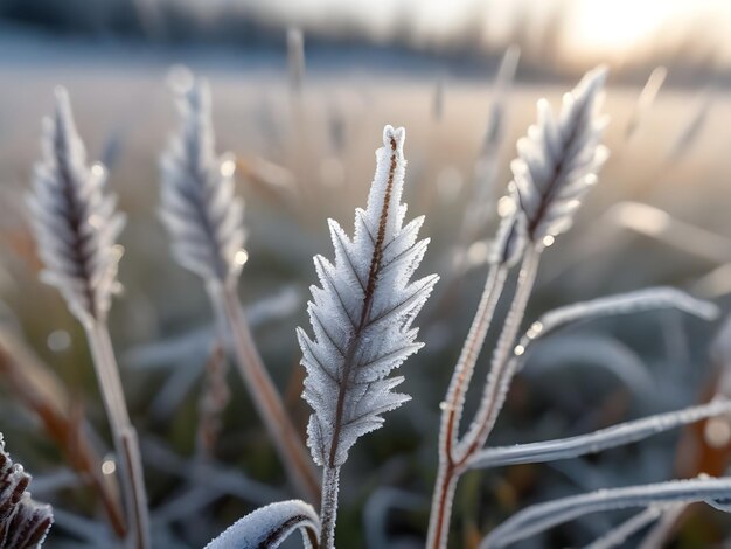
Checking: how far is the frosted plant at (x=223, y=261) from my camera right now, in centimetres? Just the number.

26.1

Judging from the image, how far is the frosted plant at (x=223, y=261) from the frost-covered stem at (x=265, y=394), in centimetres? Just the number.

4.4

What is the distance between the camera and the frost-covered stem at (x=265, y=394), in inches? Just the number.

11.5

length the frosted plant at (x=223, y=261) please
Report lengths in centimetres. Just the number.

8.5

